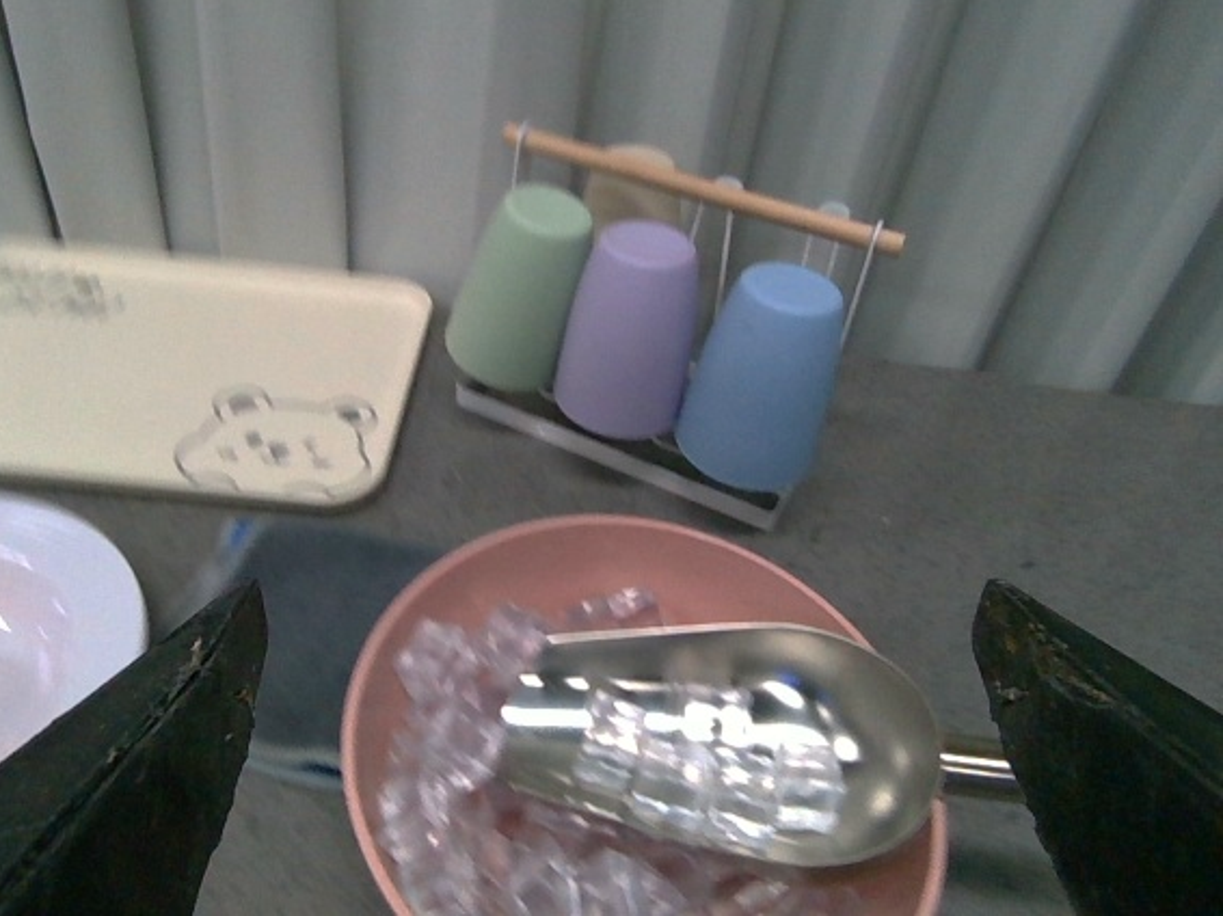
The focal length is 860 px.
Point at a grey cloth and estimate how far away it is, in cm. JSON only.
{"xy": [327, 575], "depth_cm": 44.0}
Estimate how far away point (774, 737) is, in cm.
30.1
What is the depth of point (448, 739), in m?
0.311
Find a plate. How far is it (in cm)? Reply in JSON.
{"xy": [20, 603], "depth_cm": 42.1}
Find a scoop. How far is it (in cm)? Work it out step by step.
Location: (813, 683)
Edge pixels: (740, 853), (786, 624)
Size in pixels = sqrt((786 - 740)^2 + (853 - 624)^2) = 234 px
True size ≈ 7.9 cm
Depth = focal length * true size / size in pixels = 860 * 7.9 / 234 = 29.0 cm
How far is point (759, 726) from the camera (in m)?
0.304
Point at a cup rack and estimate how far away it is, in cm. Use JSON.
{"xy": [653, 461], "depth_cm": 54.3}
